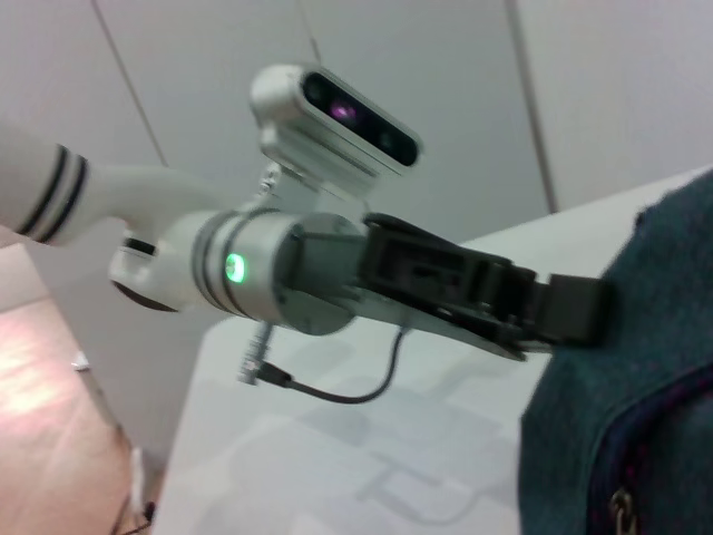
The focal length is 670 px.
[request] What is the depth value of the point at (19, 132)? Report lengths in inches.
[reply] Somewhere near 13.8 inches.
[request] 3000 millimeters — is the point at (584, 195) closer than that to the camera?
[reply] yes
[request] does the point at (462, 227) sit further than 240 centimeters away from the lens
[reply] no
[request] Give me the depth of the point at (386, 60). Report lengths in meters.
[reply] Approximately 1.082 meters.
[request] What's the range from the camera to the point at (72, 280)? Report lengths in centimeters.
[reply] Around 122.8 centimeters.
